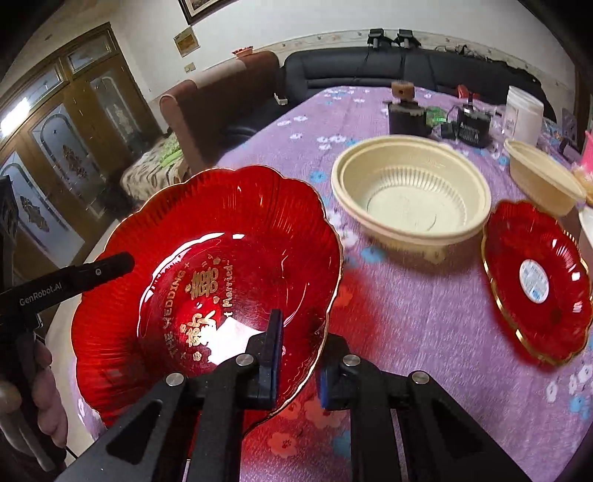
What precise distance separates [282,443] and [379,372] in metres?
0.095

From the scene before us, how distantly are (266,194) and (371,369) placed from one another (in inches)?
5.79

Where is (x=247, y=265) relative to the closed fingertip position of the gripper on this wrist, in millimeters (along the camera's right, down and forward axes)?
(-36, -29, 45)

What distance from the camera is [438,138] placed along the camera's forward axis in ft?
0.863

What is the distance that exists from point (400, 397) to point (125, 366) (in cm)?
18.7

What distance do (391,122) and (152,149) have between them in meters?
2.682

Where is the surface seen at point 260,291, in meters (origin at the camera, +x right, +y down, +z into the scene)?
(-0.023, 0.025, 0.160)

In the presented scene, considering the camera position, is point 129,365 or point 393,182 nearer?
point 129,365

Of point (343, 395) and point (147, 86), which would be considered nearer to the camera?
point (343, 395)

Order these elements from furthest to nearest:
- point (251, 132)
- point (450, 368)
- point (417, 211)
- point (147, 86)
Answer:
1. point (147, 86)
2. point (251, 132)
3. point (417, 211)
4. point (450, 368)

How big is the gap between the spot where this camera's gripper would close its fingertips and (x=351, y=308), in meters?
0.051

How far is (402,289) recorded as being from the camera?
0.156 metres

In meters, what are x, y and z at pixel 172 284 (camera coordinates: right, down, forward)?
(-0.103, 0.025, 0.176)

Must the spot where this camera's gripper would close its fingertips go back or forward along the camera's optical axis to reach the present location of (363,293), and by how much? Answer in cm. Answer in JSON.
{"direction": "forward", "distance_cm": 3.3}

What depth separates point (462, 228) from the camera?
0.385ft

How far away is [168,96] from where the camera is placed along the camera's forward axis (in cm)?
81.9

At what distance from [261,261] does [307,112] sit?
1.241ft

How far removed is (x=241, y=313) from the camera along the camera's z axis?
15.4 centimetres

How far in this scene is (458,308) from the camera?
133 millimetres

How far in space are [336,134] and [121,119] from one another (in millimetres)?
3151

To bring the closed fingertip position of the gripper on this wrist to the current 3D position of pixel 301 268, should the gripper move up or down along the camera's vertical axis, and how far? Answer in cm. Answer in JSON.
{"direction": "up", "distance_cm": 2.8}

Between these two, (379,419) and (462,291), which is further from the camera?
(462,291)

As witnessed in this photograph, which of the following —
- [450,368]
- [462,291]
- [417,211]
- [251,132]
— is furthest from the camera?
[251,132]

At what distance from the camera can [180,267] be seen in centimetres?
18.4

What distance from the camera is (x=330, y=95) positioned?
0.463 meters

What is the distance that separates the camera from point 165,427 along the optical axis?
0.042 meters

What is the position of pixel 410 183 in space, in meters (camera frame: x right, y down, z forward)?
(0.127, -0.079, 0.216)
